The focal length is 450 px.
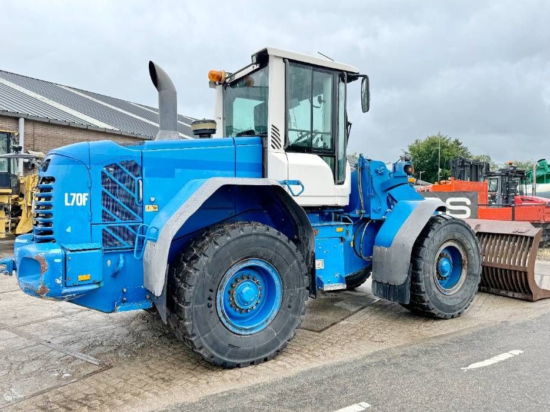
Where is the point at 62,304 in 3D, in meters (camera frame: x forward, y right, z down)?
(6.27, -2.96, 1.36)

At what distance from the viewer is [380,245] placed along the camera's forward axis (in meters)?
5.22

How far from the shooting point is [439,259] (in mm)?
5523

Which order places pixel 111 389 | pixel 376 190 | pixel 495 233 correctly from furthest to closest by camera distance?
pixel 495 233 > pixel 376 190 > pixel 111 389

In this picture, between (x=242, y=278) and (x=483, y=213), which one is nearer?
(x=242, y=278)

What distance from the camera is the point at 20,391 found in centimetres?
349

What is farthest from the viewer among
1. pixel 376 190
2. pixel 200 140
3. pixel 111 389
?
pixel 376 190

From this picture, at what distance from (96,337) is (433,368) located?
3.39 m

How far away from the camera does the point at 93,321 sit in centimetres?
543

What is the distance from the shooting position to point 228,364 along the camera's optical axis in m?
3.81

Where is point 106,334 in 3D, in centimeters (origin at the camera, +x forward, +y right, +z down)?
(489, -183, 139)

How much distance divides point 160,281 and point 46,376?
1.36 metres

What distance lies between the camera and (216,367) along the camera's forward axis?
387 centimetres

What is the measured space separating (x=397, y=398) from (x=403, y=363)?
28.4 inches

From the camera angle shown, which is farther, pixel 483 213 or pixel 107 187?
pixel 483 213

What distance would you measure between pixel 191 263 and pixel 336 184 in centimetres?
203

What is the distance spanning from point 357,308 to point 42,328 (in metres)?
3.84

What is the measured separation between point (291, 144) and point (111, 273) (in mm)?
2131

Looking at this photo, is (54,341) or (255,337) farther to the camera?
(54,341)

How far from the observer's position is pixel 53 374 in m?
3.83

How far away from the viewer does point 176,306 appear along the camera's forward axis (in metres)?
3.69

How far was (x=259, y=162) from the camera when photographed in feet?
14.8

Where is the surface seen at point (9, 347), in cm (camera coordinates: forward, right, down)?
(453, -267, 142)
